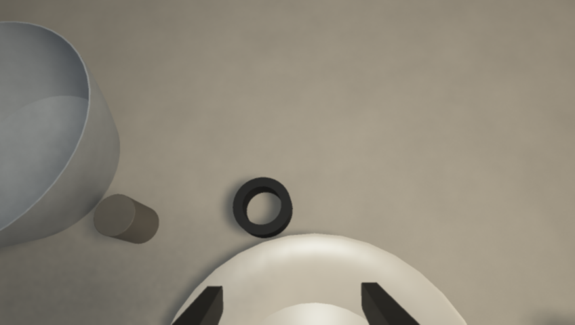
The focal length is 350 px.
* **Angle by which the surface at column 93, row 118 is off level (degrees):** 81 deg
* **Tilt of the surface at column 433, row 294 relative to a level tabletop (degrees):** 9 deg
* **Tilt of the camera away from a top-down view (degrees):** 21 deg
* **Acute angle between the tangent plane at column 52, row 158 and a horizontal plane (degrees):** 0 deg
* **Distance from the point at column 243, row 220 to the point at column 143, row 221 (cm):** 7.9 centimeters
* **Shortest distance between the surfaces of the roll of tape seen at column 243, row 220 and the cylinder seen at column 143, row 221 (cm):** 7.0 centimeters
